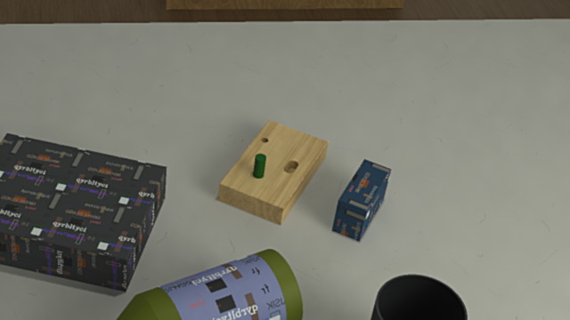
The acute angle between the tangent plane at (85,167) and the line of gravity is 90 deg.
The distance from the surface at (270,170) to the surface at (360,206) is 4 inches.
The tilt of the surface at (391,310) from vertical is 2 deg.
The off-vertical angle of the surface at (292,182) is 89 deg.
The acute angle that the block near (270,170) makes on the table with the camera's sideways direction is 66 deg.
